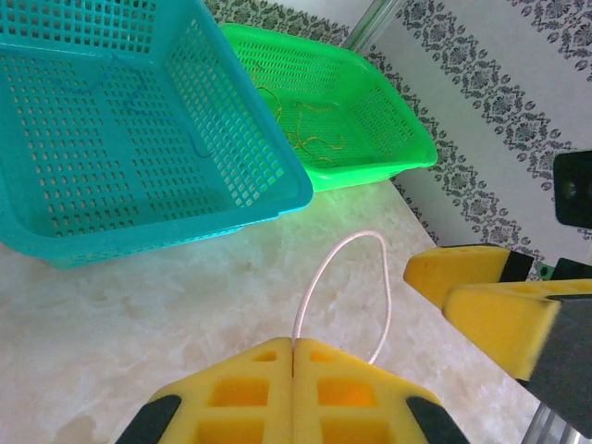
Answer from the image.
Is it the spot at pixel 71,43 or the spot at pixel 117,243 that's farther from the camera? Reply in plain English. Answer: In this photo, of the spot at pixel 71,43 and the spot at pixel 117,243, the more distant one is the spot at pixel 71,43.
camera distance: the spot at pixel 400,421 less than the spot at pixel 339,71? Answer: Yep
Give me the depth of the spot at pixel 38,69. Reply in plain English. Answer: The scene depth at the spot at pixel 38,69 is 15.7 in.
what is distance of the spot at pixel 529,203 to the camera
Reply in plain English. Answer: From where the picture was taken, the spot at pixel 529,203 is about 23.6 in away.
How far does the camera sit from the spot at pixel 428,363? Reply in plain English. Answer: The distance from the camera to the spot at pixel 428,363 is 18.8 in.
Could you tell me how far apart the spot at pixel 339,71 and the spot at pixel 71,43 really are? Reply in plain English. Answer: A string stretched from the spot at pixel 339,71 to the spot at pixel 71,43 would measure 17.0 in.
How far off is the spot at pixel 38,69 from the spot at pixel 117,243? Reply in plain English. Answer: The spot at pixel 117,243 and the spot at pixel 38,69 are 11.8 in apart.
